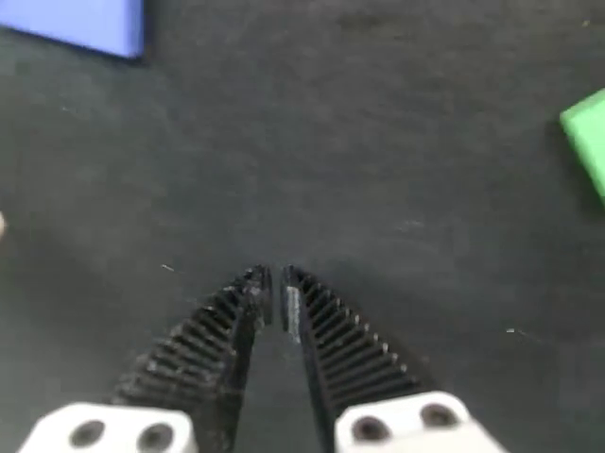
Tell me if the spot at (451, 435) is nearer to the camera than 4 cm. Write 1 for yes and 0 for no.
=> 0
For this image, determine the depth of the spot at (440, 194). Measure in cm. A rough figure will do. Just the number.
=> 14
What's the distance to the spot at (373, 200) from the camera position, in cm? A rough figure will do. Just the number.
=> 14
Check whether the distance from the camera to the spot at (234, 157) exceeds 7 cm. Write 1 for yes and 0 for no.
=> 1
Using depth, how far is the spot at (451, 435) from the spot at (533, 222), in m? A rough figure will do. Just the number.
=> 0.09
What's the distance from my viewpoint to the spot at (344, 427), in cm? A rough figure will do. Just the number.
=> 7
